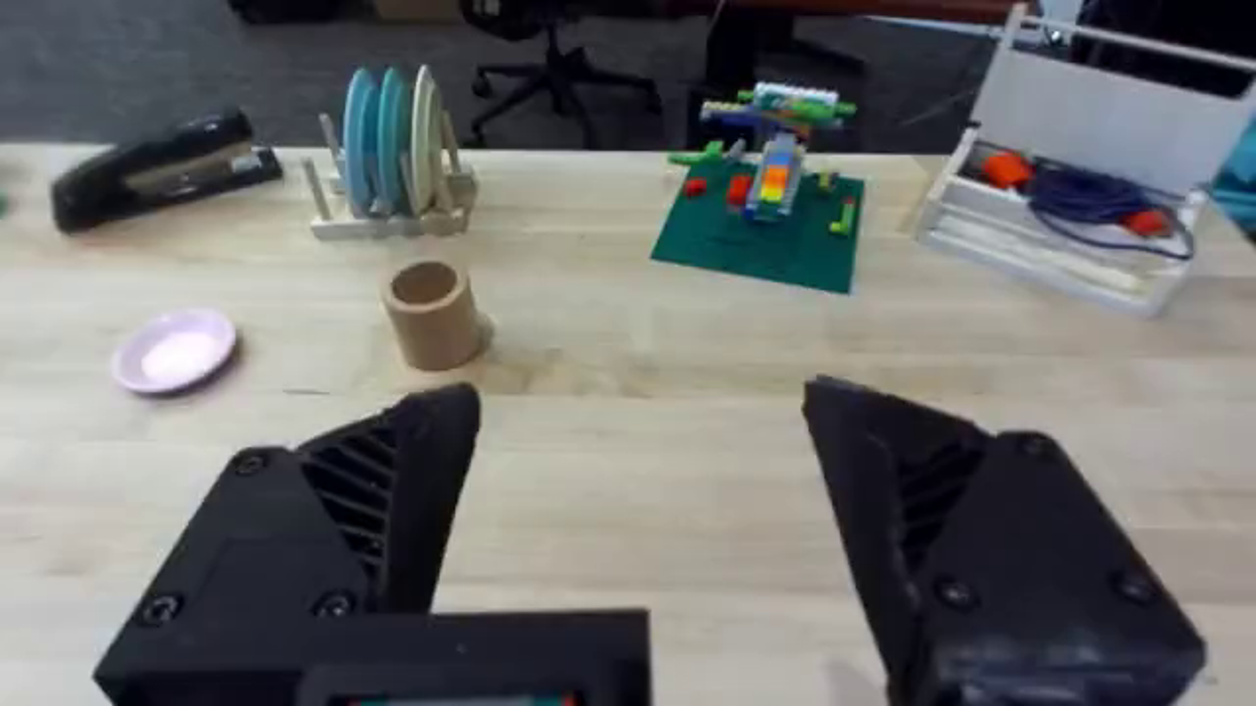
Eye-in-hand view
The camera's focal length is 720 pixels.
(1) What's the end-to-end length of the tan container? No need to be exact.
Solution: 8 centimeters
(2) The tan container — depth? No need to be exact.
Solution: 46 centimeters
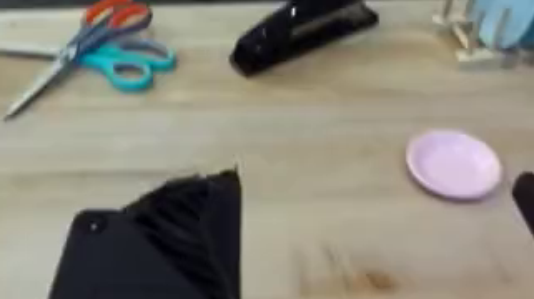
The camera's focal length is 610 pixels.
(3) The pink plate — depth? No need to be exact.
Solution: 54 centimeters
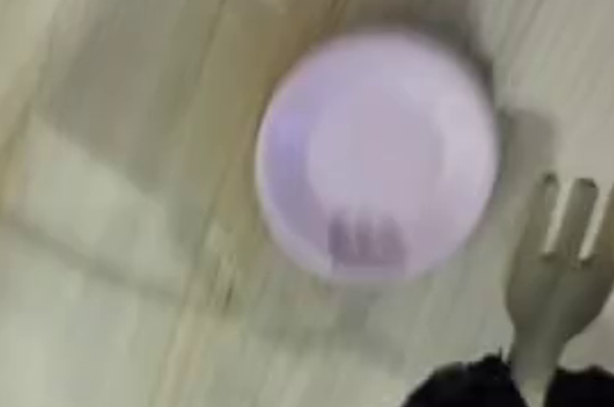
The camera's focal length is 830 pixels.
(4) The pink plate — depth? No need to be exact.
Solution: 28 centimeters
